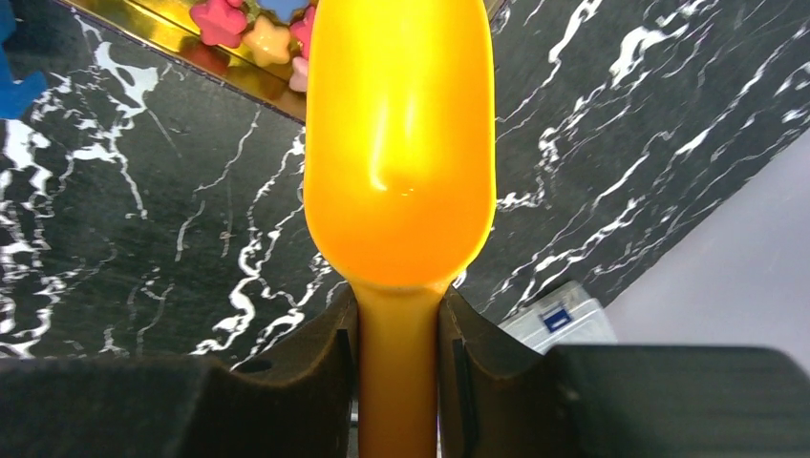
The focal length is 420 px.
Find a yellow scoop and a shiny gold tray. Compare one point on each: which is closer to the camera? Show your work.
Yellow scoop: at (400, 95), depth ≈ 11.9 cm
Shiny gold tray: at (176, 42), depth ≈ 17.7 cm
Depths: 11.9 < 17.7
Answer: yellow scoop
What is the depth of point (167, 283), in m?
0.294
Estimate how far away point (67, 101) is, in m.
0.208
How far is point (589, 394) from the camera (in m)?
0.032
